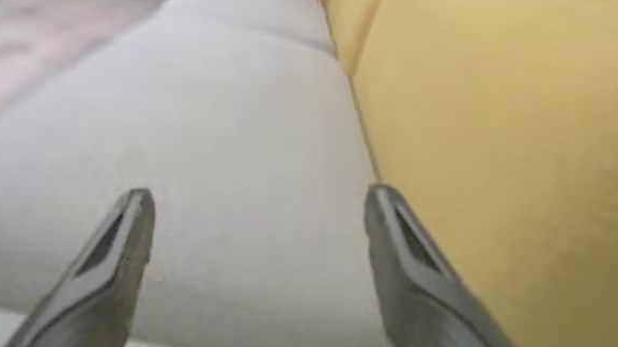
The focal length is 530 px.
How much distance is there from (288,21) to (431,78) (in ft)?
3.065

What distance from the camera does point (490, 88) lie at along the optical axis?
2.013 feet

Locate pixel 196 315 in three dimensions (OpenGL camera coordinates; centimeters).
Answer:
(-10.7, -13.5, -49.3)

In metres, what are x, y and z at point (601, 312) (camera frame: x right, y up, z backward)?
(0.233, -0.111, -0.450)

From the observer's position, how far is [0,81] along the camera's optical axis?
1496mm

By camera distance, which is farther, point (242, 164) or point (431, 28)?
point (431, 28)

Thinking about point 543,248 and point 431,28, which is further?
point 431,28

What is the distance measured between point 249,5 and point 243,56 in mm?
669

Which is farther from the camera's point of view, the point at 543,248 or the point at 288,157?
the point at 288,157

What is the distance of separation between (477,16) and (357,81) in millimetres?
657

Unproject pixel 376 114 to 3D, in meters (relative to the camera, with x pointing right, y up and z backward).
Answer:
(0.133, 0.118, -1.070)

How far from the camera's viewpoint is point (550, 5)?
620 millimetres

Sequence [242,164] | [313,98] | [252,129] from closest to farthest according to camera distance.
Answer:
[242,164] → [252,129] → [313,98]

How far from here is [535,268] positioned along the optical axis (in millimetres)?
469

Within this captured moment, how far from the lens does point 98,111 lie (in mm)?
692

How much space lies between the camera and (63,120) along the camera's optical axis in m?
0.649

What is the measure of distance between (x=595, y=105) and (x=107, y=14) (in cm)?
244.8

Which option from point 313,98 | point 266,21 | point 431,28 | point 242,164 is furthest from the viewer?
point 266,21

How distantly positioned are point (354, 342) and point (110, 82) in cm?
54.0

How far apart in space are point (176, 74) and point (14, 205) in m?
0.448

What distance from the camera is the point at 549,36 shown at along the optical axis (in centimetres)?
56.4

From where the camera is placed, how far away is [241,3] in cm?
169.5

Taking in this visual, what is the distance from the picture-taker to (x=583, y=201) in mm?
439
